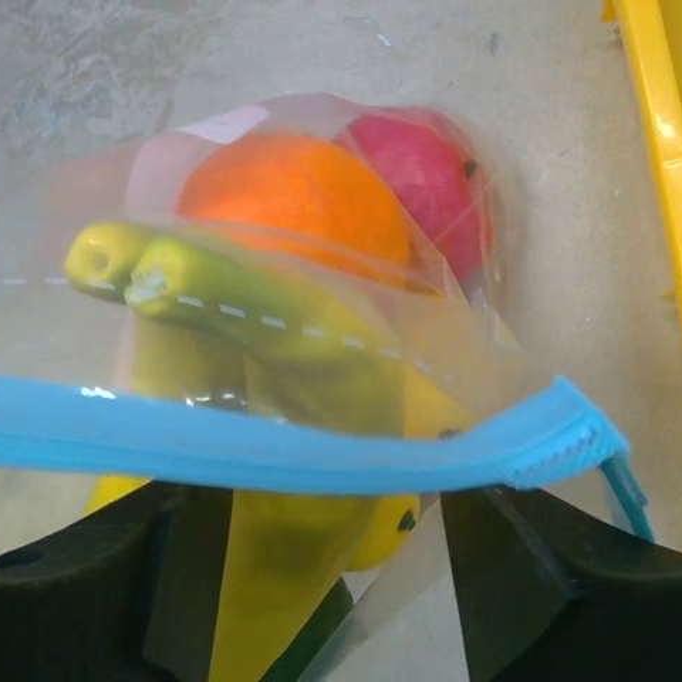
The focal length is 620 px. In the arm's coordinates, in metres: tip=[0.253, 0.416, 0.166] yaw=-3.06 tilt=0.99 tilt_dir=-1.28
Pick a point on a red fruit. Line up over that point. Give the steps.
Red fruit: pixel (407, 141)
Where the gripper would land: (435, 448)
Offset right in the picture ≈ 0.007 m, after correcting for the viewing angle (in raw pixels, the point is left of the landing spot)
Offset up in the picture ≈ 0.108 m
Picture right, in the arm's axes = (cos(yaw), sin(yaw)) = (cos(-3.06), sin(-3.06)) = (-0.997, -0.082)
Picture up, in the arm's axes = (-sin(yaw), cos(yaw)) = (0.082, -0.997)
Move = offset right * picture right + offset up * picture up = 0.007 * (-0.997, -0.082) + 0.108 * (0.082, -0.997) = (0.002, -0.108) m
Goal = tip + move = (0.253, 0.416) + (0.002, -0.108) = (0.255, 0.308) m
Distance to move = sqrt(0.002^2 + (-0.108)^2) = 0.108 m
Lined up before moving (within 0.02 m)? 0.108 >= 0.02, so no
